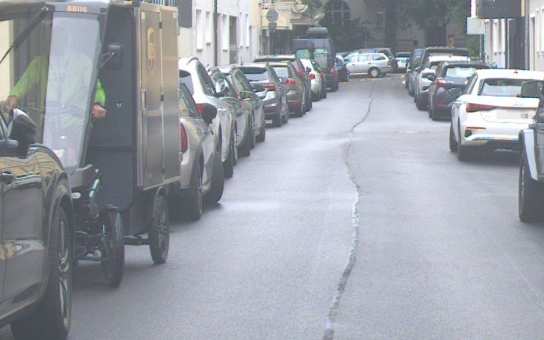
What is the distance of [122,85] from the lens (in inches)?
626

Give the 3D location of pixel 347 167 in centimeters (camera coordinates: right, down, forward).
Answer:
(107, -3, 3064)

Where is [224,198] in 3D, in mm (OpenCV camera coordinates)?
(-514, 311, 23887)

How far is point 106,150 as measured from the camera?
1561cm

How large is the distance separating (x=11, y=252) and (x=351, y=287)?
4.96m

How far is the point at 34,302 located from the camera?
1082cm

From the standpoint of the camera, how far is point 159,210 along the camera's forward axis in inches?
644

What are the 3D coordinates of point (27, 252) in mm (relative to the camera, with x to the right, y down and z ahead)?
(-1151, 382, 10333)

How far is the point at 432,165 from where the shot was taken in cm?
3135

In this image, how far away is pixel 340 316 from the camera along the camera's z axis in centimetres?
1308

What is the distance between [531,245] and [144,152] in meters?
4.16

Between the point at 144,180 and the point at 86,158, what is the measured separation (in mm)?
889

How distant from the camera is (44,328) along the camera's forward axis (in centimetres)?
1177

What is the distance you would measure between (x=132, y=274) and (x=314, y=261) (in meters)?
2.20

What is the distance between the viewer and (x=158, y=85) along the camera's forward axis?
52.2ft

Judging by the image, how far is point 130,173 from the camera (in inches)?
631
